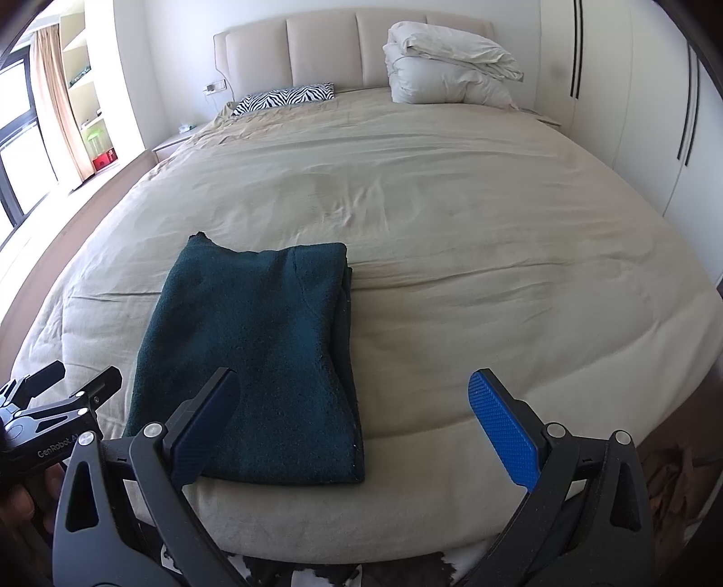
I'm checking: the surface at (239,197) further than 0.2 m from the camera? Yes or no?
Yes

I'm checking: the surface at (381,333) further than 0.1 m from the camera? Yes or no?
Yes

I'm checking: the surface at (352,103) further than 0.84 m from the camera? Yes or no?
Yes

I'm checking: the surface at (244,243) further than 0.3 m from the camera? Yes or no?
Yes

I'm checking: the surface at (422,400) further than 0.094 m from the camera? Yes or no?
Yes

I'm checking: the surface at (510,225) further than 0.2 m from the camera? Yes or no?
Yes

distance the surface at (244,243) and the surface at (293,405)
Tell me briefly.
Straight-line distance, the surface at (244,243) to the surface at (293,405): 0.285 m.

